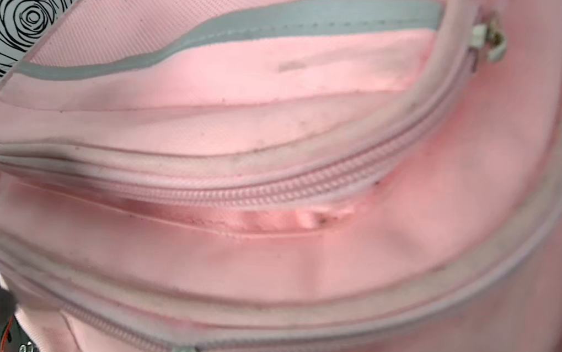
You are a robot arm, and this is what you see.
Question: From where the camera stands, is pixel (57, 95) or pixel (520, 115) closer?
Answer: pixel (520, 115)

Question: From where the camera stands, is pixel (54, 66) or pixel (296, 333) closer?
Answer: pixel (296, 333)

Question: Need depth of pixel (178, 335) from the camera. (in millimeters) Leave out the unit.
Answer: 87

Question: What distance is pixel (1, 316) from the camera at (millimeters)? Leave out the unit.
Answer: 69

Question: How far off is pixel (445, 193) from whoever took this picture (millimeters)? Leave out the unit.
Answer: 89

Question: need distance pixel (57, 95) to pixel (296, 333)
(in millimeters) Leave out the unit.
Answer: 132

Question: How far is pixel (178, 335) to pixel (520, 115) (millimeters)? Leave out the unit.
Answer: 89

